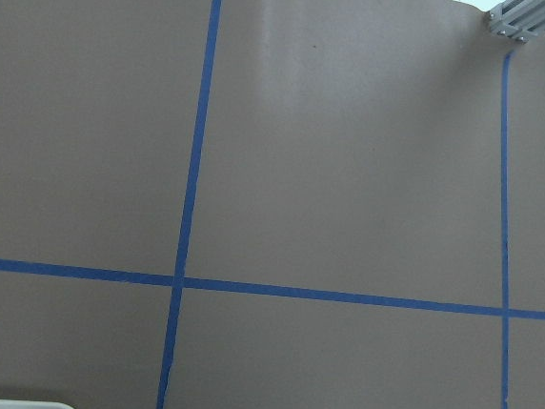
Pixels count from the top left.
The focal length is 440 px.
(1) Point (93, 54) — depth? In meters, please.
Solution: 0.447 meters.
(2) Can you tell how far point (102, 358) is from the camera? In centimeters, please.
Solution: 41.2 centimeters.
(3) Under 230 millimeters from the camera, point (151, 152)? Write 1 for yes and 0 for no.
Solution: 0
